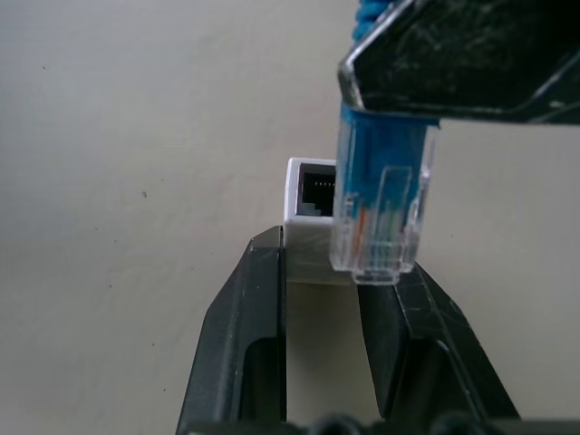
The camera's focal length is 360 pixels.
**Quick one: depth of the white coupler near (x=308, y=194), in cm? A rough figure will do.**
Depth: 9cm.

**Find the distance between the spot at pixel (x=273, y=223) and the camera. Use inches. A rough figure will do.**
About 4in from the camera.

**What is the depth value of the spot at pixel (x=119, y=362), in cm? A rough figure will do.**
Its depth is about 10cm.

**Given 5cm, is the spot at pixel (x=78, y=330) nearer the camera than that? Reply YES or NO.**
NO

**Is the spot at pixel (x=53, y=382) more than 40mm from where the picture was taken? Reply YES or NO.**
YES

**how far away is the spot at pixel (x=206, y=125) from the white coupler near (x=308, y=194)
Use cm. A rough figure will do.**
Roughly 6cm.

